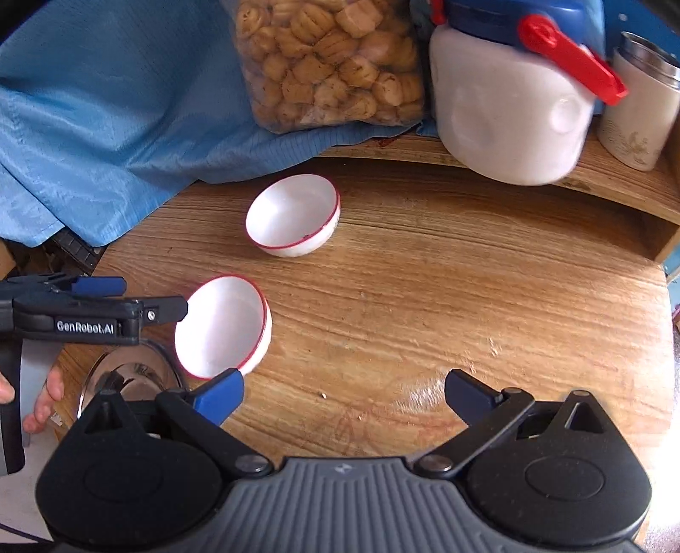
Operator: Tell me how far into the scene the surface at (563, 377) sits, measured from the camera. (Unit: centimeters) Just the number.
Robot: 17.6
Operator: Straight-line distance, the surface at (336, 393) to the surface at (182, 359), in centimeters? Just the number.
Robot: 12.1
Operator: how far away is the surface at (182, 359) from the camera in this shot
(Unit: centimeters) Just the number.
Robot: 21.8
